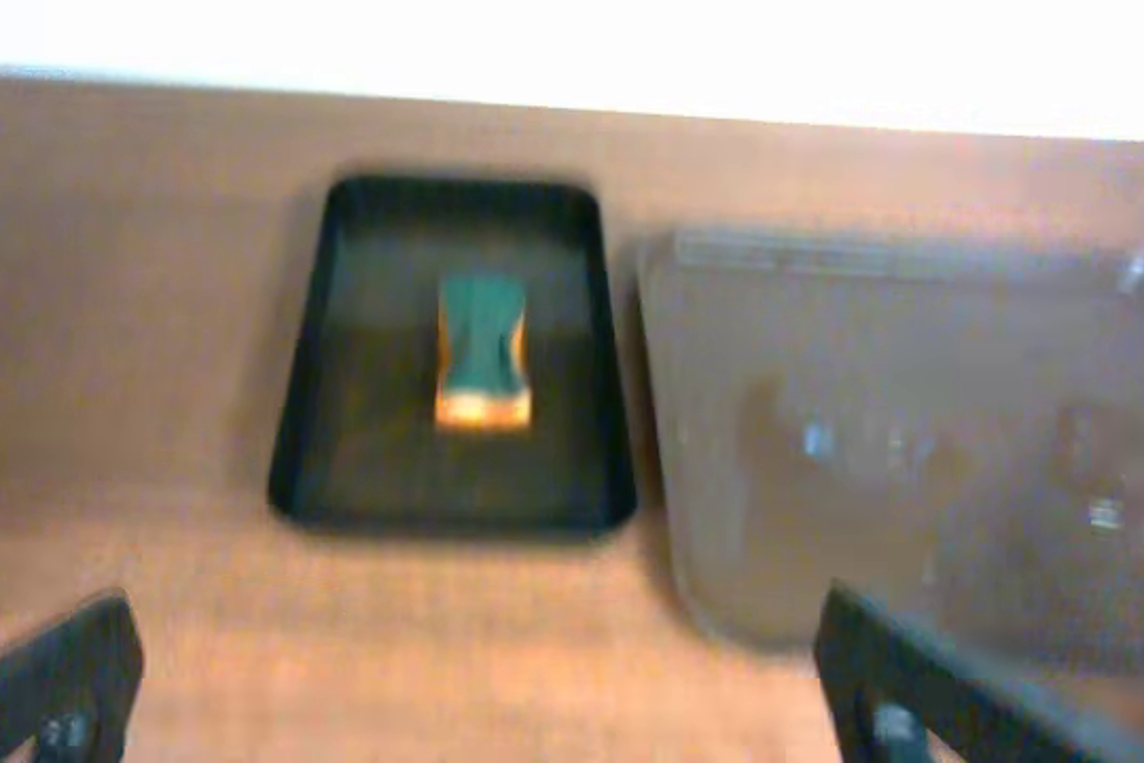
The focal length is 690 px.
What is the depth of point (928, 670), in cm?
7.2
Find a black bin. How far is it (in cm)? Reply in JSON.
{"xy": [448, 492], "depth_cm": 37.9}
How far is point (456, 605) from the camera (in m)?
0.348
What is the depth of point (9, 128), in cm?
53.0
